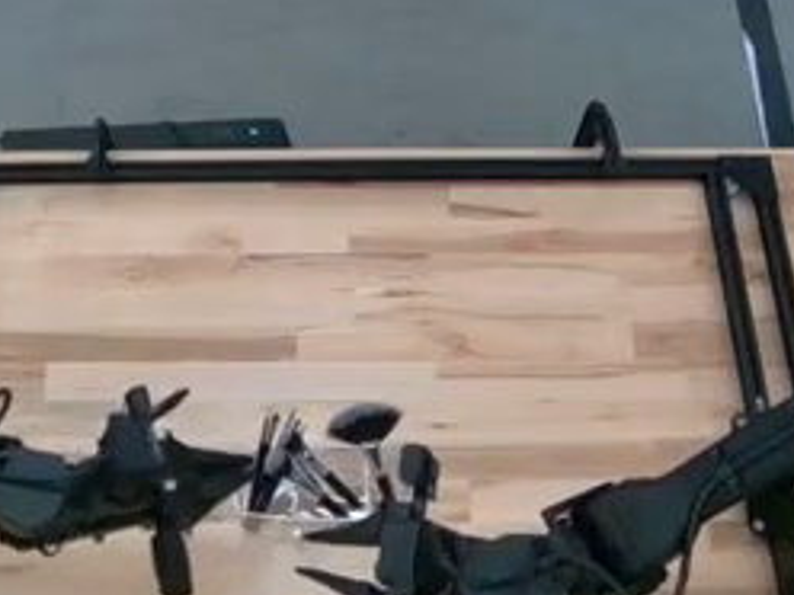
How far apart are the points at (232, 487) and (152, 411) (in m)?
0.096
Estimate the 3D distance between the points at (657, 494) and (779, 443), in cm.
8.7
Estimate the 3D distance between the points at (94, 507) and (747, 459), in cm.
49.7
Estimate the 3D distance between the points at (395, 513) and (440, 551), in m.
0.063
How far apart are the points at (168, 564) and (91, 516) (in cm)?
7.9
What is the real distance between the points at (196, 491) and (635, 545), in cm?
35.6
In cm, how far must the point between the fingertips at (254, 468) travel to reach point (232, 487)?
2.8
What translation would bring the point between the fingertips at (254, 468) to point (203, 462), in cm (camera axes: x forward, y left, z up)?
-1.3, 4.3, 0.7
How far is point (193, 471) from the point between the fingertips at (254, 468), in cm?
5.3
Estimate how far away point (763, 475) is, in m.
0.670
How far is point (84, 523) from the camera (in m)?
0.836
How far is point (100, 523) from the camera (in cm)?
84.1
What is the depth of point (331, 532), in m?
0.795
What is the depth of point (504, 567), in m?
0.658
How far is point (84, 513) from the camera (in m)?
0.834
